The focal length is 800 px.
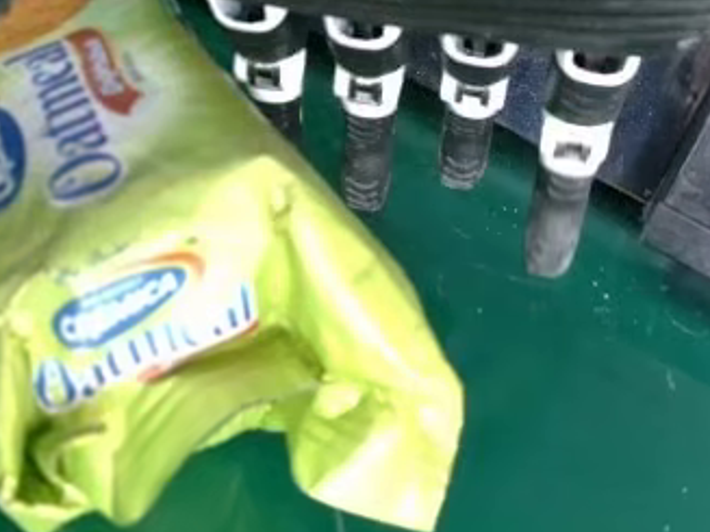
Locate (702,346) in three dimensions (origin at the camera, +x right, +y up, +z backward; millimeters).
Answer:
(91, -22, -196)

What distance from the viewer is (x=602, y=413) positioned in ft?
0.551

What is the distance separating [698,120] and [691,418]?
0.243ft

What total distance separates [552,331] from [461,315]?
0.077ft

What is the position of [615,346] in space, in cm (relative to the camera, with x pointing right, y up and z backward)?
(6.3, -2.0, -18.6)

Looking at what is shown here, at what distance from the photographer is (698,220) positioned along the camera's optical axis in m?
0.194

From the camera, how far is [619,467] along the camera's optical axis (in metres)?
0.157

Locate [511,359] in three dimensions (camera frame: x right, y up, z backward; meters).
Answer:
(0.034, -0.021, -0.172)

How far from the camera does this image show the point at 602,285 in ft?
0.670

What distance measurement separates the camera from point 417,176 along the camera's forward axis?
21.7cm

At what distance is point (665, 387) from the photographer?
0.179 metres

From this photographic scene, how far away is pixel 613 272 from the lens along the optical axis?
0.210m

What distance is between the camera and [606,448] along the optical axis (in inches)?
6.30

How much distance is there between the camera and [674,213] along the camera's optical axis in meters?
0.197
